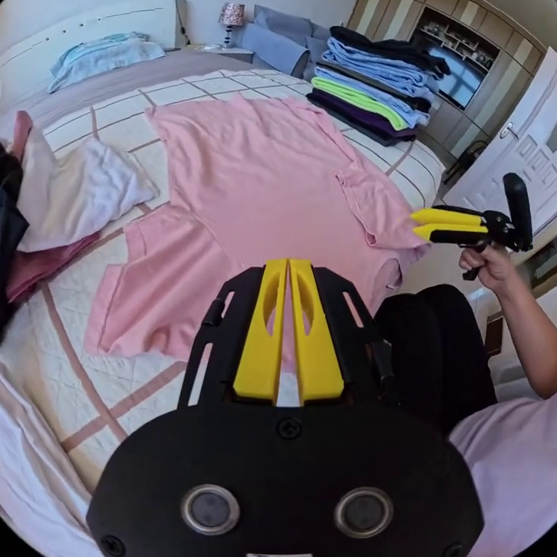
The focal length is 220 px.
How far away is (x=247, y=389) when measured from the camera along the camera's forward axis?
6.4cm

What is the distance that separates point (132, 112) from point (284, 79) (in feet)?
2.174

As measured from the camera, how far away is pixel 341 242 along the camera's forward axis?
0.289 meters

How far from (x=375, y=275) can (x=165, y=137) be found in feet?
1.467

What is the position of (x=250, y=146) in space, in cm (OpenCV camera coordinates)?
(-5.3, -24.7, 35.6)

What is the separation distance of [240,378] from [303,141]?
1.551 ft

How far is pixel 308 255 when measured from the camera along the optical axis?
265 mm

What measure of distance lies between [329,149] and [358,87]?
290 millimetres

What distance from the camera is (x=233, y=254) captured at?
0.239 meters

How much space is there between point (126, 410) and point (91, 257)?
0.576 ft

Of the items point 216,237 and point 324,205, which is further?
point 324,205

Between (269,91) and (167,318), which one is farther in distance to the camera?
(269,91)

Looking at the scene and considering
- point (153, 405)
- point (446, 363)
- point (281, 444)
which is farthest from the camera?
point (446, 363)

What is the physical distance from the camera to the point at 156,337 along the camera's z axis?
17.7 centimetres

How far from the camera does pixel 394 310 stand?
34.3 cm

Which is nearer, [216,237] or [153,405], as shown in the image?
[153,405]

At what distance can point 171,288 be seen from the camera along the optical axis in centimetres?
20.3

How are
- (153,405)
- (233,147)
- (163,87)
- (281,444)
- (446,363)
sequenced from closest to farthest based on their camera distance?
(281,444) → (153,405) → (446,363) → (233,147) → (163,87)

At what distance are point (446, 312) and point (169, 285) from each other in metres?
0.439

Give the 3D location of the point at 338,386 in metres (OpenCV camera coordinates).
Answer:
(0.019, 0.035, 0.064)

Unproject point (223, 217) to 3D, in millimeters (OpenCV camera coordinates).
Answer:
(-70, -77, 263)

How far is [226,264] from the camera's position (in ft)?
0.759

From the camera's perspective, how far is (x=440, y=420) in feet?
0.778
